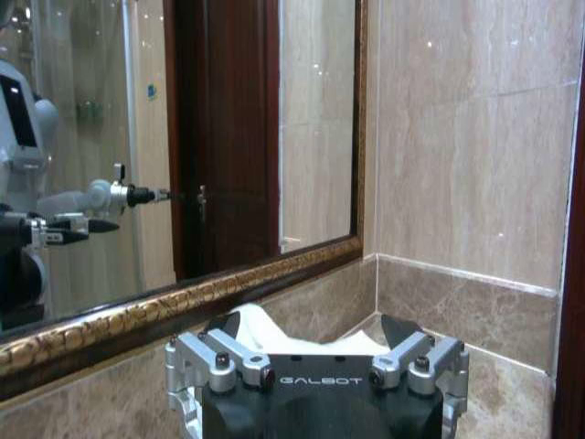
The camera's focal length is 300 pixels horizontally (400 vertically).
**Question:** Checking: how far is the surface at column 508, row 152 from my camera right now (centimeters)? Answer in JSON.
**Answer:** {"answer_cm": 60.6}

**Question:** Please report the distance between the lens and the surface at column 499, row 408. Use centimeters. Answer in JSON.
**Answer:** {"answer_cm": 49.9}

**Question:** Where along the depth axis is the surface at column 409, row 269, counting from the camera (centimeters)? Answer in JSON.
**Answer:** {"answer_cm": 74.6}

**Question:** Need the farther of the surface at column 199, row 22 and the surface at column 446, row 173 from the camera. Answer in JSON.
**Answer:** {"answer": "surface at column 199, row 22"}

